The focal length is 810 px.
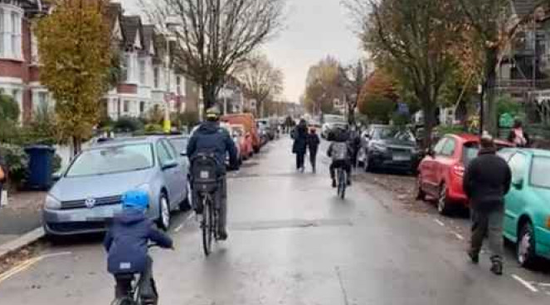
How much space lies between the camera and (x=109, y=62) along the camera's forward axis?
1994 cm

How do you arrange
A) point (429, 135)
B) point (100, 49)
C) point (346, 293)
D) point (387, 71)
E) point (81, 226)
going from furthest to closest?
point (387, 71)
point (429, 135)
point (100, 49)
point (81, 226)
point (346, 293)

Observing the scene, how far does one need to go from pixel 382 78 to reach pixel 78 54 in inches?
1333

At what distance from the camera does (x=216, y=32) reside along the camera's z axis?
43.1 metres

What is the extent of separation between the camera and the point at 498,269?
982 cm

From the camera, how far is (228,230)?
43.7ft

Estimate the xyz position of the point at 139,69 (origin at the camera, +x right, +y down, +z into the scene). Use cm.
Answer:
(-934, -576, 5654)

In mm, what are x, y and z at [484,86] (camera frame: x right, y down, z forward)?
(5606, -1780, 21298)

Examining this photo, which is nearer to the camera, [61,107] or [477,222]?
[477,222]

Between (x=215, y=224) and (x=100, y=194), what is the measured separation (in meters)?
2.09

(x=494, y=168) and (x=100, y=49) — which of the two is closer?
(x=494, y=168)

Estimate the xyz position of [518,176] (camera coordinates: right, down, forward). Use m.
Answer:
(3.54, 0.35, 11.55)

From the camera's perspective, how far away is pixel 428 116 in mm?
27980

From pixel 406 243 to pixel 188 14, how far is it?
32.1 meters

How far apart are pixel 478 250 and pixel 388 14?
56.2 ft

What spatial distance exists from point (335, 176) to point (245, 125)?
18112 millimetres

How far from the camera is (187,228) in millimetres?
14122

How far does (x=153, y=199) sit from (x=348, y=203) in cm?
573

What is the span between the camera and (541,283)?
9.43 meters

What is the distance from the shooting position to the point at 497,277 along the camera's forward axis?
964 cm

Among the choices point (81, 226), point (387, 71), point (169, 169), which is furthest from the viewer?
point (387, 71)

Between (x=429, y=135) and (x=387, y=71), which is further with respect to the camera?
(x=387, y=71)

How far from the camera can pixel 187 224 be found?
47.8 feet
